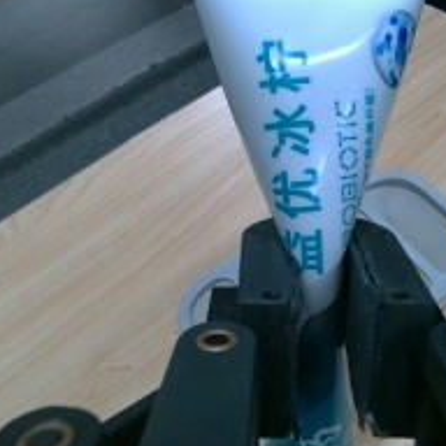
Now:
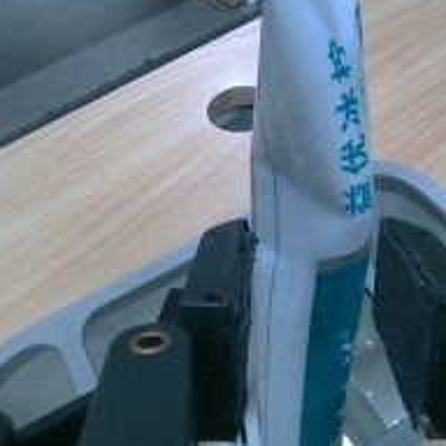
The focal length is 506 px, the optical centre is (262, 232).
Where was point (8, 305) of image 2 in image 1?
[129, 275]
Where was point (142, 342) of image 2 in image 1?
on the gripper
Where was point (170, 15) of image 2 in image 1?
[171, 19]
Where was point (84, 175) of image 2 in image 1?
[166, 180]
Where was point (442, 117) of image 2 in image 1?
[429, 125]
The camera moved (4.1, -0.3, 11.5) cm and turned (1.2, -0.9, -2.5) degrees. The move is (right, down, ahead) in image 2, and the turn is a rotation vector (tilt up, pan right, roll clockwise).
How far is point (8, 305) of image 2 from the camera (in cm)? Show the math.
In image 1: (129, 275)
Lens distortion: small
With the camera's turn undone = (129, 275) rotated by (-1.2, 0.9, 2.5) degrees = (135, 280)
Disparity in x = 135 − 8 = 127 px
Pixels from centre = 135 − 262 = -127 px
Depth = (focal length × move right − pixels from centre × move ahead) / disparity = (506 × 4.1 − (-127) × 11.5) / 127 = (2074.6 − (-1460.5)) / 127 = 3535.1 / 127 = 27.8 cm
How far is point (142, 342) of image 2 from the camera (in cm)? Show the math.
In image 1: it moves with the camera, so can't triangulate
Depth ≈ 7.1 cm
